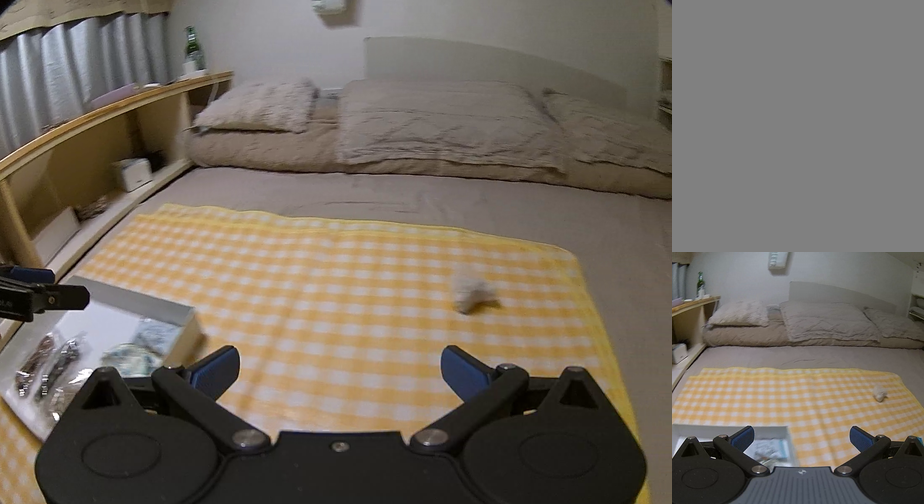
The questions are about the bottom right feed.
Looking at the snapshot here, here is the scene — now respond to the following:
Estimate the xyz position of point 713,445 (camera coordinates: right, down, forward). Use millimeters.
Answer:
(-61, 46, 82)

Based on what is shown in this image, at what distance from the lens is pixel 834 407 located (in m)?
0.452

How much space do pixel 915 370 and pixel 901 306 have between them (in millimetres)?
979

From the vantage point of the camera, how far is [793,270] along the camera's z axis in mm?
920

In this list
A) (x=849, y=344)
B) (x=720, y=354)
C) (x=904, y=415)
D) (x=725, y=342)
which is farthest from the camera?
(x=849, y=344)

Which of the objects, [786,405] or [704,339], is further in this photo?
[704,339]

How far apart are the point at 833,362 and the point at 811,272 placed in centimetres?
83.6

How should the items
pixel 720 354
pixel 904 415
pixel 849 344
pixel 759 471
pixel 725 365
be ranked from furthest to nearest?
1. pixel 849 344
2. pixel 720 354
3. pixel 725 365
4. pixel 904 415
5. pixel 759 471

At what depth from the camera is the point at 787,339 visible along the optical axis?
82.7 centimetres

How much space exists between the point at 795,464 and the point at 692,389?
457 mm

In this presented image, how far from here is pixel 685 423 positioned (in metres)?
0.315

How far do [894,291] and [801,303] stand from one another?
1.075 metres

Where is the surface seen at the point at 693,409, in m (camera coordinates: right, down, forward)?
(-0.338, 0.090, 0.366)

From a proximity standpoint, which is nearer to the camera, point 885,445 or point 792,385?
point 885,445

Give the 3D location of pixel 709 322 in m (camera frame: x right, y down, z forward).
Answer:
(-0.526, -0.349, 0.705)

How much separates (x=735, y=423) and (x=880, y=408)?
0.481 metres

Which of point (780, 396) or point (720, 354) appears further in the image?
point (720, 354)

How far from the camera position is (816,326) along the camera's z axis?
2.828 feet

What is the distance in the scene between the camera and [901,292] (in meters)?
1.097

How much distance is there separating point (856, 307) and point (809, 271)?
510 mm

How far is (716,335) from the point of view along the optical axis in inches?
29.04

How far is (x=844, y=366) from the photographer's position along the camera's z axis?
685 millimetres

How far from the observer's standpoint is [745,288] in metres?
0.935
